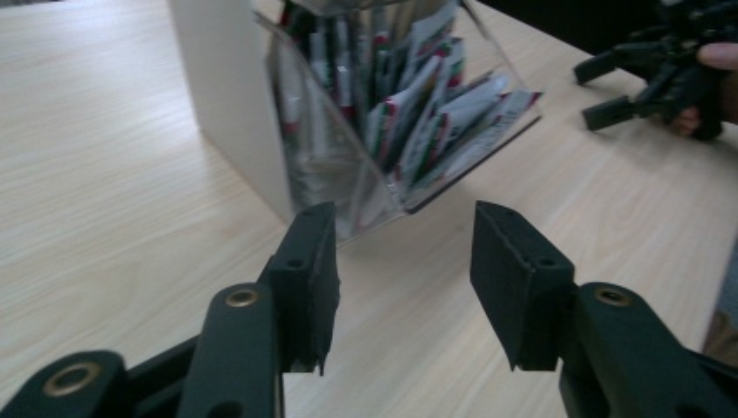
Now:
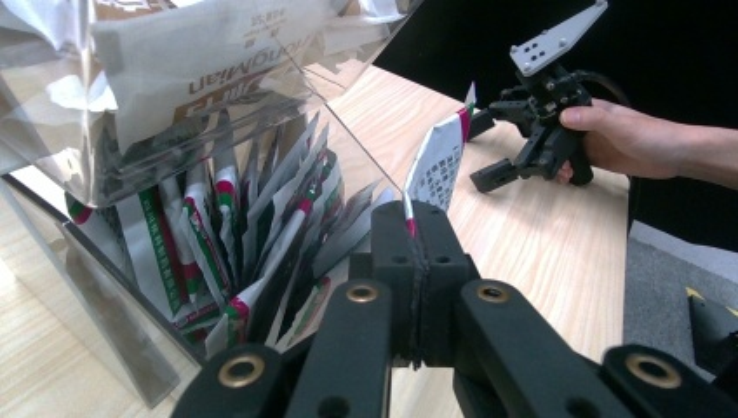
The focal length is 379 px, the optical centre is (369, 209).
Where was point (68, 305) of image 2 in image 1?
[252, 131]
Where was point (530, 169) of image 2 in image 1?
[650, 107]
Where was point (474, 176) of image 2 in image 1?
[586, 111]
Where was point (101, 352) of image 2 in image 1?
[263, 180]
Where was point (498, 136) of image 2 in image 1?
[615, 84]
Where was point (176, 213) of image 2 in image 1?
[346, 59]
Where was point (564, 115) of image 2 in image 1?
[705, 51]
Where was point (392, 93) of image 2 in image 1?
[507, 33]
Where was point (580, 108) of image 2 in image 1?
[726, 45]
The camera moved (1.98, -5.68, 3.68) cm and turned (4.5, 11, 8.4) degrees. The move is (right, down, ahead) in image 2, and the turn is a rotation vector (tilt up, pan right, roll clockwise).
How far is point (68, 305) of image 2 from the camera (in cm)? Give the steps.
In image 1: (252, 131)
Lens distortion: small
Without the rotation = (252, 131) rotated by (-4.5, -11, -8.4) degrees = (159, 181)
Disparity in y = 181 - 305 = -124 px
Pixels from centre = 181 - 209 = -28 px
Depth = (focal length · move down - pixels from centre · move ahead) / disparity = (379 · (-5.68) - (-28) · 3.68) / (-124) = (-2152.72 - (-103.04)) / (-124) = -2049.68 / (-124) = 16.5 cm
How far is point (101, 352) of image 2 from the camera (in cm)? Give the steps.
In image 1: (263, 180)
Lens distortion: small
Without the rotation = (263, 180) rotated by (-4.5, -11, -8.4) degrees = (178, 231)
Disparity in y = 231 - 352 = -121 px
Pixels from centre = 231 - 209 = 22 px
Depth = (focal length · move down - pixels from centre · move ahead) / disparity = (379 · (-5.68) - 22 · 3.68) / (-121) = (-2152.72 - 80.96) / (-121) = -2233.68 / (-121) = 18.5 cm
